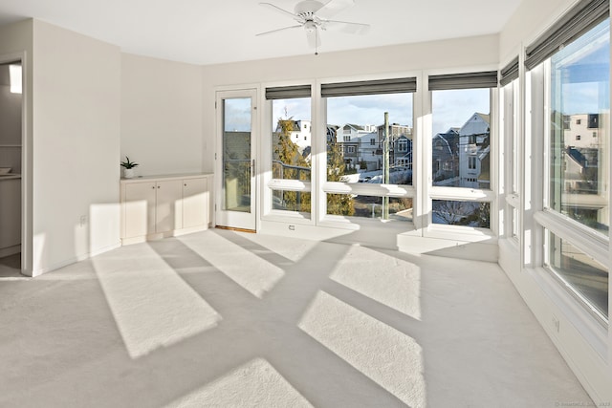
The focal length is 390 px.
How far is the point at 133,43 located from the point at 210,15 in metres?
1.52

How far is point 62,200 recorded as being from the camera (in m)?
4.16

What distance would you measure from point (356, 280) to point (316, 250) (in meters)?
1.16

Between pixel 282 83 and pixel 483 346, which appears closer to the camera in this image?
pixel 483 346

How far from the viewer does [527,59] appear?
322 centimetres

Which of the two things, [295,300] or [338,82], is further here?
[338,82]

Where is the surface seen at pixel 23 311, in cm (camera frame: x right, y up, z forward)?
(-216, -82, 301)

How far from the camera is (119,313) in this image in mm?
2959

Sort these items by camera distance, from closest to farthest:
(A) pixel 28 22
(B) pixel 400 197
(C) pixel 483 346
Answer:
(C) pixel 483 346, (A) pixel 28 22, (B) pixel 400 197

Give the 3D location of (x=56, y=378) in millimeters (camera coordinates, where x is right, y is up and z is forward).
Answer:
(-1342, -943, 2117)

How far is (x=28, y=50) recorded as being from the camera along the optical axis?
12.5 feet

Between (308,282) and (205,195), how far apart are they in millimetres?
2858

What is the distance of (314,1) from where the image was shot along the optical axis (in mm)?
3184

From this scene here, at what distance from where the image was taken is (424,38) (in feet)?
14.9

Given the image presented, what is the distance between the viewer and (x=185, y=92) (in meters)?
5.96

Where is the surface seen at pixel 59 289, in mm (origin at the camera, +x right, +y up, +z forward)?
(-2177, -761, 3473)

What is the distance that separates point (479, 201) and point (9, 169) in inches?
221

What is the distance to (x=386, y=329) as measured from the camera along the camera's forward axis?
107 inches

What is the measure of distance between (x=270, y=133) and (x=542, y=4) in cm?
375

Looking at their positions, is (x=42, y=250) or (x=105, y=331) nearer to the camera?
(x=105, y=331)

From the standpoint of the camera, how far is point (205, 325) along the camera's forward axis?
109 inches

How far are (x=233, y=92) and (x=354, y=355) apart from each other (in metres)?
4.60

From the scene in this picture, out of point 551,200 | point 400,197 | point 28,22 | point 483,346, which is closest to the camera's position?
point 483,346
